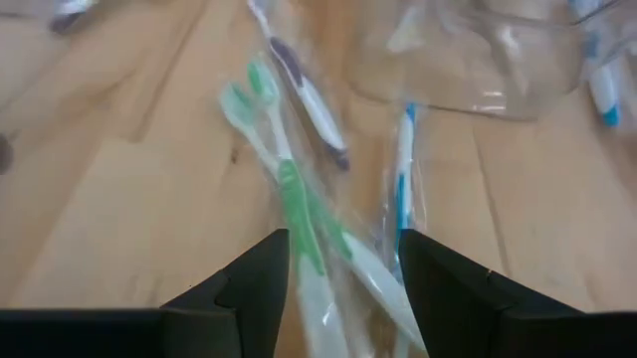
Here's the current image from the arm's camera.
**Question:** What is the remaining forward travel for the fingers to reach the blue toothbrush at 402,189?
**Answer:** 2.8 in

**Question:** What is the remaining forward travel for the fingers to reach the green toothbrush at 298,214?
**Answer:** 2.1 in

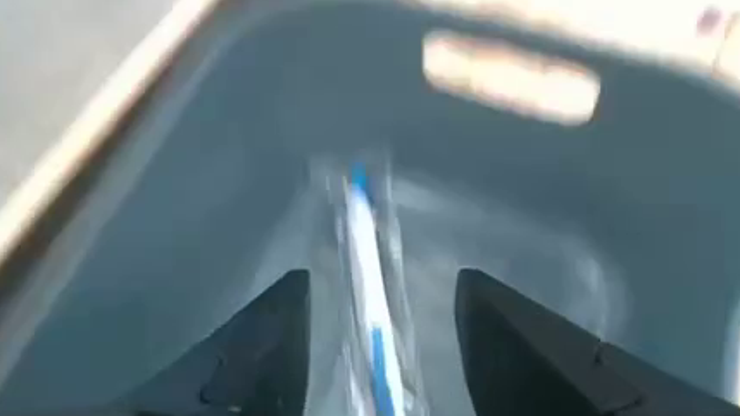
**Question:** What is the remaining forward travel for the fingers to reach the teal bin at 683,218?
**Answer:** 1.6 in

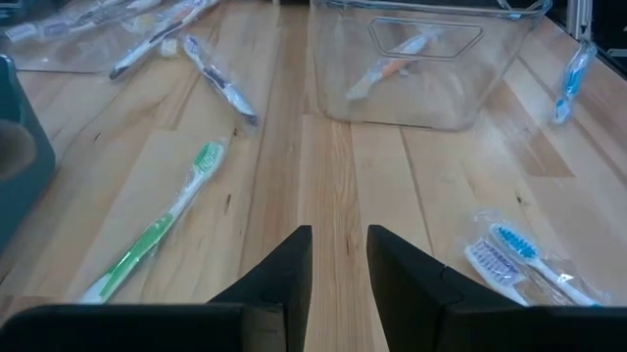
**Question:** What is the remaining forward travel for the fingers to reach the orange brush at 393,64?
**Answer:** 6.3 in

